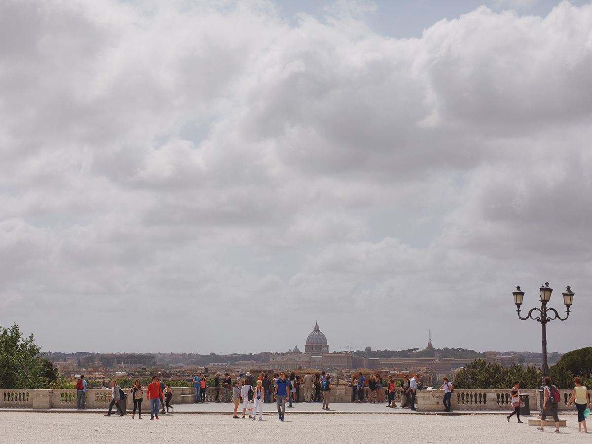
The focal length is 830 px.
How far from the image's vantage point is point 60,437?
20125mm

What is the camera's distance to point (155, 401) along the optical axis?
26.4 metres

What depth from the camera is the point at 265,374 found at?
99.2 feet

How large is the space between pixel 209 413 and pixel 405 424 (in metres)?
7.78

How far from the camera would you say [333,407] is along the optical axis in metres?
31.9

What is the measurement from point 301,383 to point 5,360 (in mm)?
14978

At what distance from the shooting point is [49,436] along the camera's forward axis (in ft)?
66.5

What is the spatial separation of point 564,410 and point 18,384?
25759mm

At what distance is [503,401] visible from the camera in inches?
1166

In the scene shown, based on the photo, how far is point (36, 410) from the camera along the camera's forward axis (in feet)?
99.0

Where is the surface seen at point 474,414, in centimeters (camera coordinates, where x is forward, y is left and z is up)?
(2817, -608, -655)

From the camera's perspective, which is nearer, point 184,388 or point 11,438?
point 11,438

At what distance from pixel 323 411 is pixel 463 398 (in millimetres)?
5084

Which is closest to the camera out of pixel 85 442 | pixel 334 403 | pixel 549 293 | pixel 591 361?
pixel 85 442

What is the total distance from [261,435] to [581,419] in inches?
328

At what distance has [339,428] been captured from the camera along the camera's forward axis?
22.7 m

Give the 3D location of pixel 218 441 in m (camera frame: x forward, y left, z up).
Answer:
(19.11, 1.78, -5.04)

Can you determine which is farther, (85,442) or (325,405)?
(325,405)

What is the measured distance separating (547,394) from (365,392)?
14990 millimetres

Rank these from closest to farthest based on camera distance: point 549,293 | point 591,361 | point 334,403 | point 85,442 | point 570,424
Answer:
point 85,442 < point 570,424 < point 549,293 < point 334,403 < point 591,361

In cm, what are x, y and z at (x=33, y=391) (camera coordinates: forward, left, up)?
(3089, 971, -630)

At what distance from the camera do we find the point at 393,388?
3219 cm

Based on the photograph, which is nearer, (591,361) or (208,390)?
(208,390)
